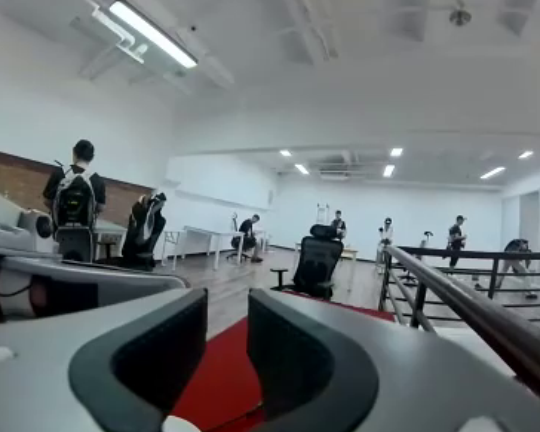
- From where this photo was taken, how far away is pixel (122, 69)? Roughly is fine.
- 2.3m
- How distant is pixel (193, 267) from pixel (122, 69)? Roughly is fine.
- 3.4m
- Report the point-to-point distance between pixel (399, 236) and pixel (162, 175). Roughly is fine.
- 5.2m
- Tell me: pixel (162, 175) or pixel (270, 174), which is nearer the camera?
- pixel (162, 175)
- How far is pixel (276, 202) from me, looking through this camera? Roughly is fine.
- 5.6m
